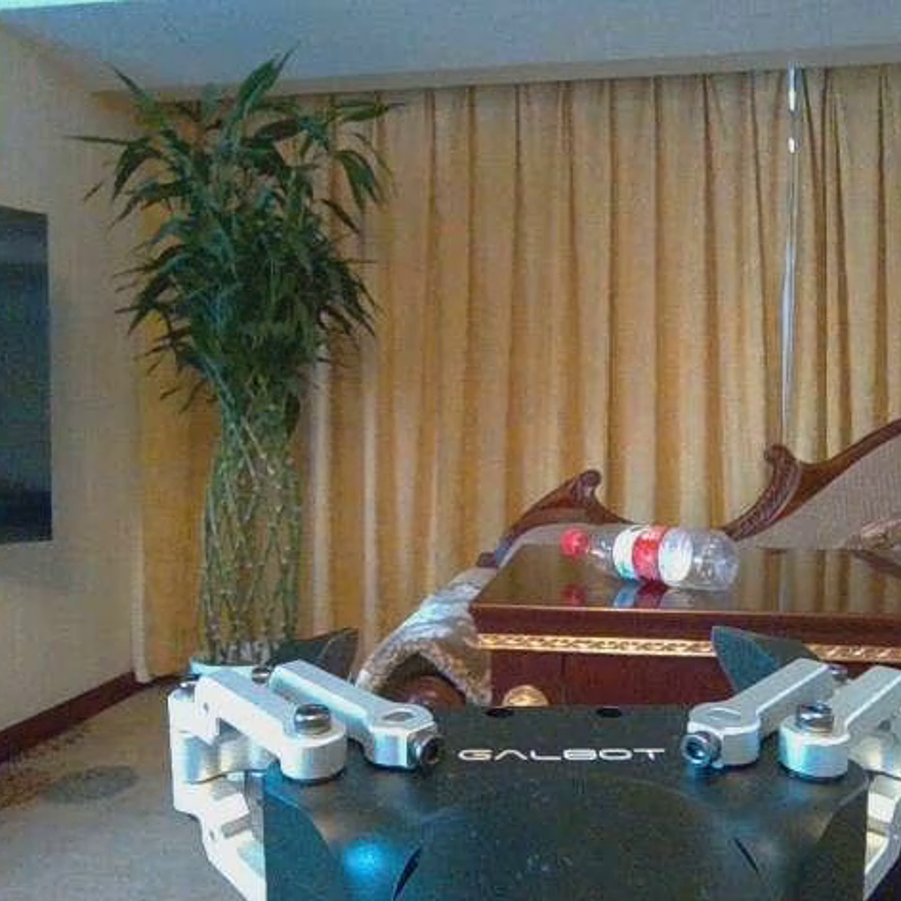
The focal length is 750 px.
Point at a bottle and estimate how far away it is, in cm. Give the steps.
Position in the image: (680, 558)
Edge pixels: (563, 549), (738, 561)
Size in the image = sqrt((738 - 563)**2 + (561 - 549)**2) = 175 px
Real size ~ 19.8 cm
Depth = focal length * real size / size in the image = 750 * 19.8 / 175 = 84.9 cm
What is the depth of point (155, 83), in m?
2.748
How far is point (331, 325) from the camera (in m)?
2.906
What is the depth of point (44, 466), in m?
2.140
